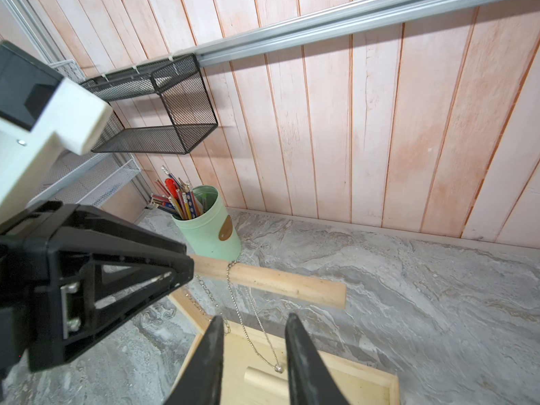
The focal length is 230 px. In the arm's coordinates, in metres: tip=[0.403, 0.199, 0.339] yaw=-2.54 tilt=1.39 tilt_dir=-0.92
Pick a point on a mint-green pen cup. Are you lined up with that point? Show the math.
Mint-green pen cup: pixel (208, 225)
Where the gripper would land if it went straight down: below the image
Offset right in the image ≈ -0.154 m
Offset up in the image ≈ 0.281 m
Image right, in the arm's axes = (cos(yaw), sin(yaw)) = (cos(-2.54), sin(-2.54)) = (-0.824, -0.566)
Image up, in the arm's axes = (-sin(yaw), cos(yaw)) = (0.566, -0.824)
Move = offset right · image right + offset up · image up = -0.154 · (-0.824, -0.566) + 0.281 · (0.566, -0.824) = (0.286, -0.144) m
Goal = tip + move = (0.403, 0.199) + (0.286, -0.144) = (0.689, 0.055) m
Distance to move = √(0.286² + (-0.144)²) = 0.320 m
Lined up (within 0.02 m)? 0.320 ≥ 0.02, so no
